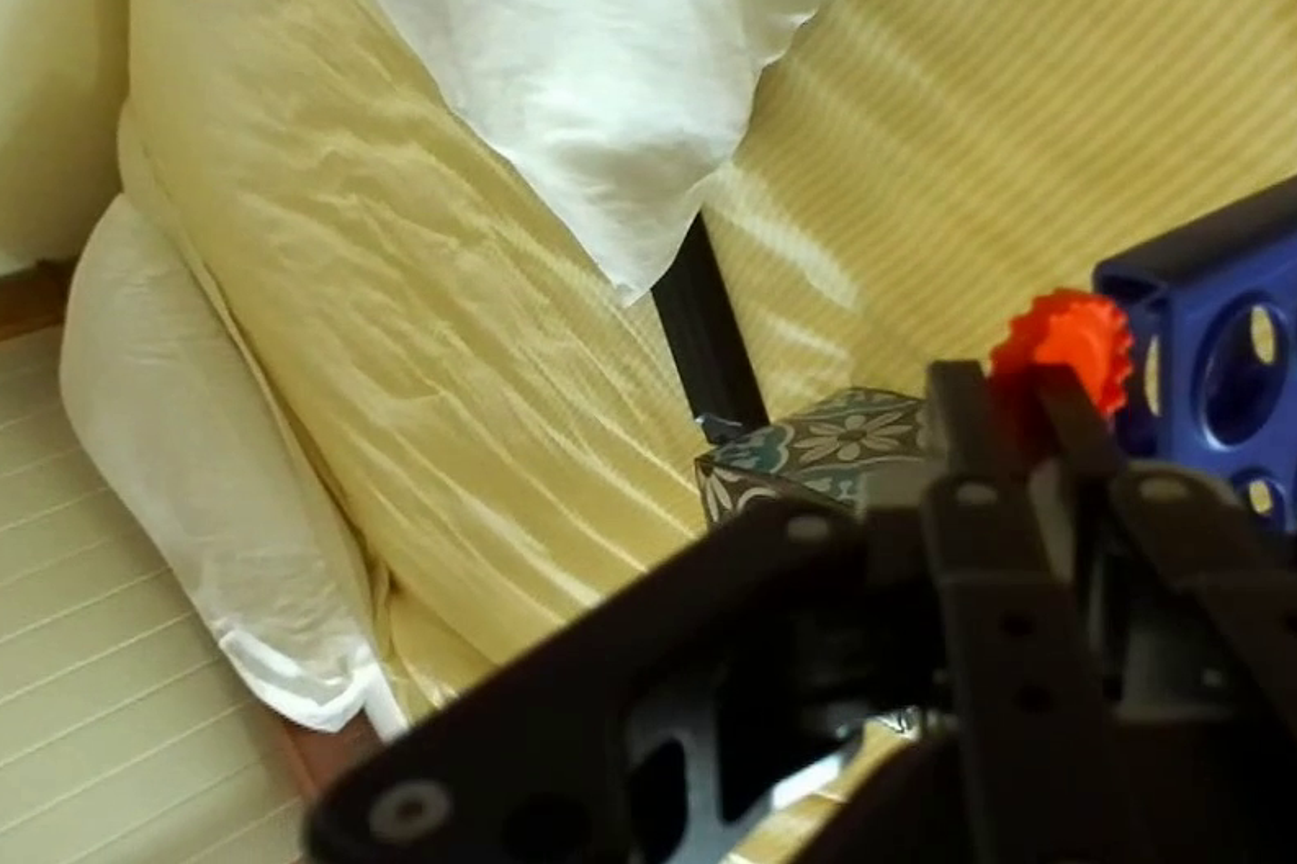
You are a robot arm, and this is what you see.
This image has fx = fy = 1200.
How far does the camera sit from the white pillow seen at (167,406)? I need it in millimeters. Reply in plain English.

From the viewpoint of this photo, the white pillow seen at (167,406) is 1409 millimeters away.

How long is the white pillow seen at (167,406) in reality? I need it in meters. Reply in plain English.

The length of the white pillow seen at (167,406) is about 0.639 meters.

